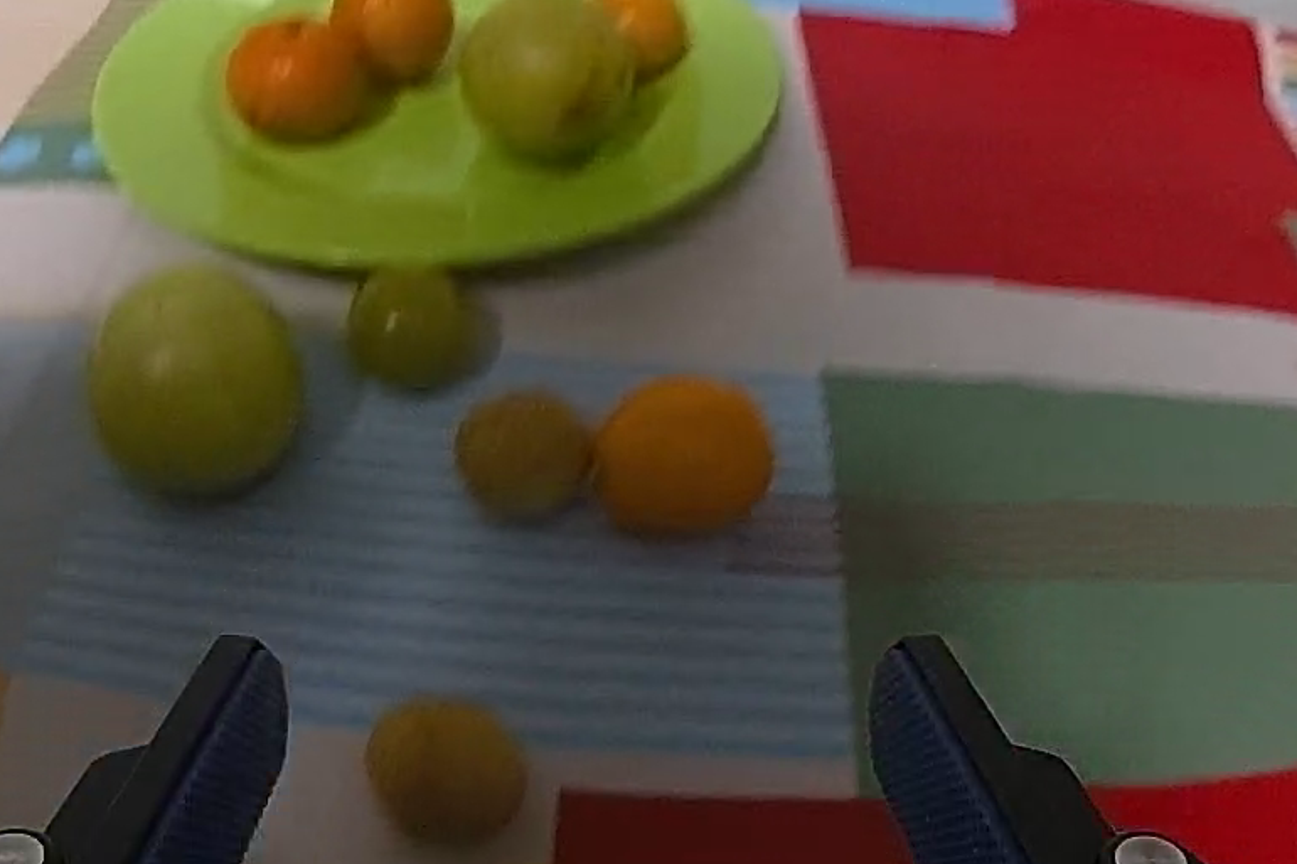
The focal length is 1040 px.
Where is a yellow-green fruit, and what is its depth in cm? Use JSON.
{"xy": [445, 763], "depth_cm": 15.9}
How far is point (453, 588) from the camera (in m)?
0.205
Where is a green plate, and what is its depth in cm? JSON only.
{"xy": [416, 186], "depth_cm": 28.8}
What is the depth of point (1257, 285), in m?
0.283
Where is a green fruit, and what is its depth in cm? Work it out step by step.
Position in the image: (192, 374)
Opposite edges: (158, 272), (231, 493)
Size in the image = √((231 − 158)² + (493 − 272)²) = 233 px
Actual size ≈ 4.8 cm
Depth = focal length × actual size ÷ size in the image = 1040 × 4.8 ÷ 233 = 21.4 cm
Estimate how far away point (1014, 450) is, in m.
0.235
